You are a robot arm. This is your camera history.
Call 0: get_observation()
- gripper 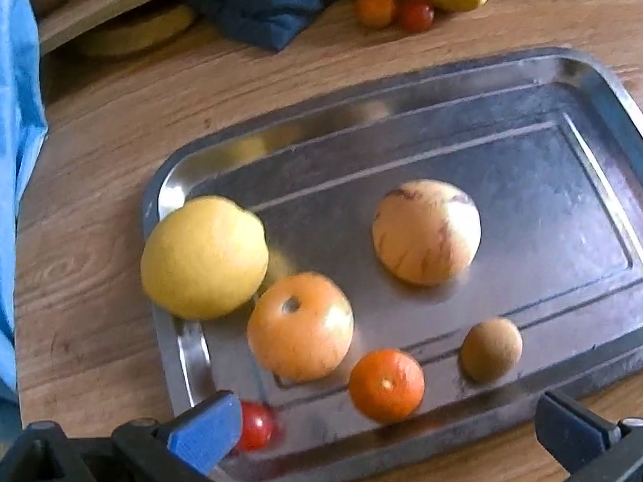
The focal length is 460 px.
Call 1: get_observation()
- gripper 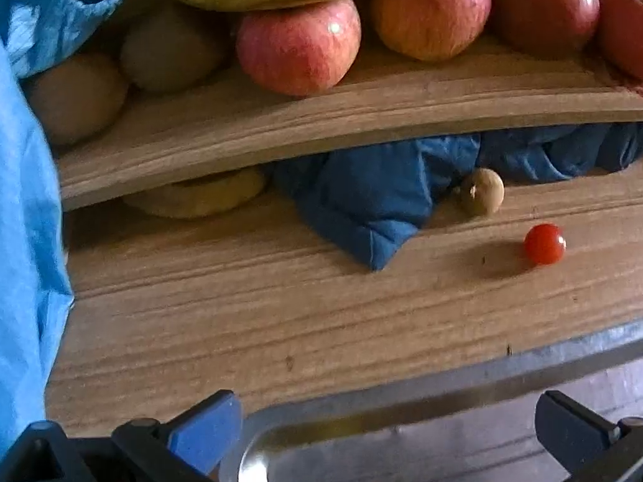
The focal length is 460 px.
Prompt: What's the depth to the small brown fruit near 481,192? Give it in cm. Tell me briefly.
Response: Depth: 26.2 cm.

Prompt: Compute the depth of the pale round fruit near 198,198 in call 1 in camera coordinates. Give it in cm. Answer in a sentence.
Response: The camera is 25.8 cm from the pale round fruit near 198,198 in call 1.

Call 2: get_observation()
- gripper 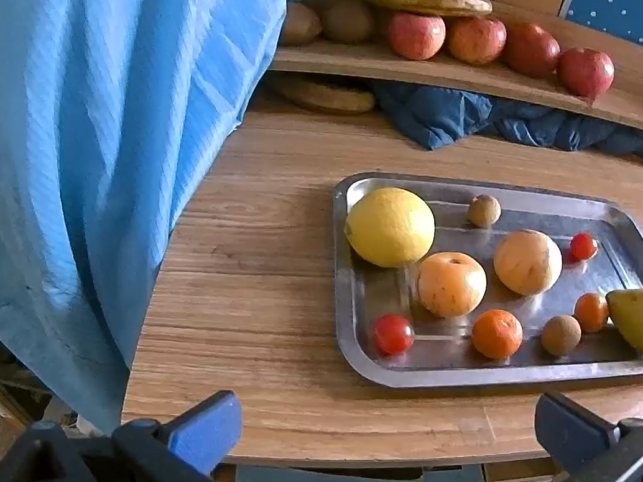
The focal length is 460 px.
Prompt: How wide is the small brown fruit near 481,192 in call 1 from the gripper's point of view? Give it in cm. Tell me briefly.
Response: Just about 3.0 cm.

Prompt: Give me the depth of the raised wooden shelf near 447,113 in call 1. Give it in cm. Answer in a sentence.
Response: The camera is 22.9 cm from the raised wooden shelf near 447,113 in call 1.

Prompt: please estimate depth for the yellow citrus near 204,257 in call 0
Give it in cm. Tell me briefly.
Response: 19.2 cm from the camera.

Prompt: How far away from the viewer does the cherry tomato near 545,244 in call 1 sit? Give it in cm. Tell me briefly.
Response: Roughly 25.3 cm.

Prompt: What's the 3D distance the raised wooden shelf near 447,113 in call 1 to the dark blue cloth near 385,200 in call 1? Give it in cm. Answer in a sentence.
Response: That's roughly 5.9 cm.

